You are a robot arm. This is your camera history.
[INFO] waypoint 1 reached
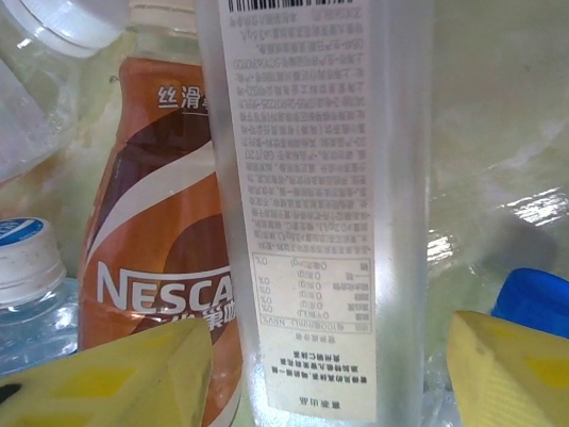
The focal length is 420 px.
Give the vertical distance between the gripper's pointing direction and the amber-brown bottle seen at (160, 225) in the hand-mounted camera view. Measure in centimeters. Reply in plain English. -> In the tool frame, the up-or-down offset from the tool line to the amber-brown bottle seen at (160, 225) is 0.7 cm up.
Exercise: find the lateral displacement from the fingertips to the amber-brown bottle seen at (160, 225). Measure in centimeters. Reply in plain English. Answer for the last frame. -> To be in line with the amber-brown bottle seen at (160, 225), the fingertips should slide 4.9 cm left.
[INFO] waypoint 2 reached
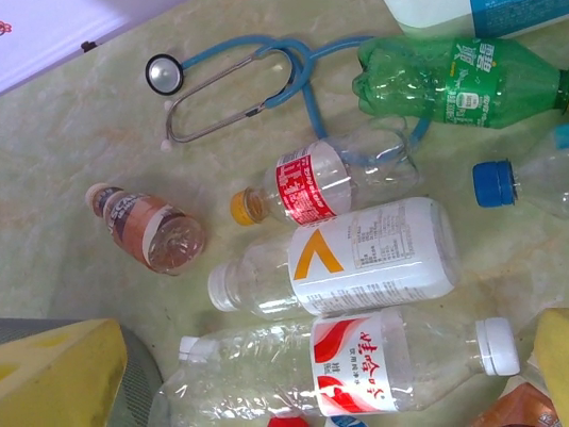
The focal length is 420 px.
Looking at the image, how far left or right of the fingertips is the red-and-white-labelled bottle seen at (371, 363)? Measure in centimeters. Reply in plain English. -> Centering the tool tip on the red-and-white-labelled bottle seen at (371, 363) calls for a sideways translation of 2.9 cm right.
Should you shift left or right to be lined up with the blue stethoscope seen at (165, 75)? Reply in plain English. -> The side of the gripper that the blue stethoscope seen at (165, 75) is on is the left.
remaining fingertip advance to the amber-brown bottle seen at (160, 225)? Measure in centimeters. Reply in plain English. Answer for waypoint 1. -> Only counting the approach direction, the amber-brown bottle seen at (160, 225) is forward of the fingertip plane by 3.5 cm.
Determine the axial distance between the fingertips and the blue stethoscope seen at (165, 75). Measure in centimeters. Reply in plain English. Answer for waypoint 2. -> Projected onto the approach axis, the distance from the fingertips to the blue stethoscope seen at (165, 75) comes to 39.5 cm.
